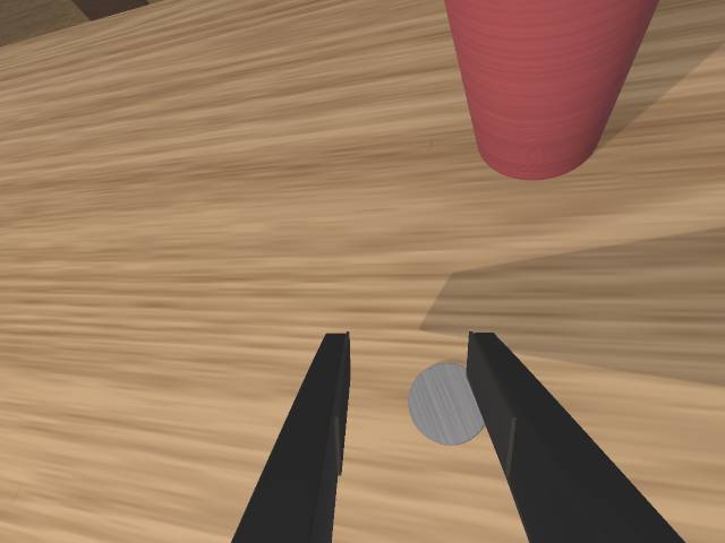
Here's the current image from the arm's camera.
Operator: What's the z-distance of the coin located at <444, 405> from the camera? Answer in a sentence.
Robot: Measured from the camera, the coin located at <444, 405> is 13.1 centimetres away.
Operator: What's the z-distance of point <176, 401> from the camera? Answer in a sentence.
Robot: Measured from the camera, point <176, 401> is 16.4 centimetres away.
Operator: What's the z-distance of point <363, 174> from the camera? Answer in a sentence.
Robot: Measured from the camera, point <363, 174> is 18.4 centimetres away.
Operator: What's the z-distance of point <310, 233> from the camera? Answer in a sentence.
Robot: Measured from the camera, point <310, 233> is 17.9 centimetres away.
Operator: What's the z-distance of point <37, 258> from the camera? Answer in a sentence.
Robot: Measured from the camera, point <37, 258> is 23.0 centimetres away.
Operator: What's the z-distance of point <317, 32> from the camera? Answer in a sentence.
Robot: Measured from the camera, point <317, 32> is 24.1 centimetres away.
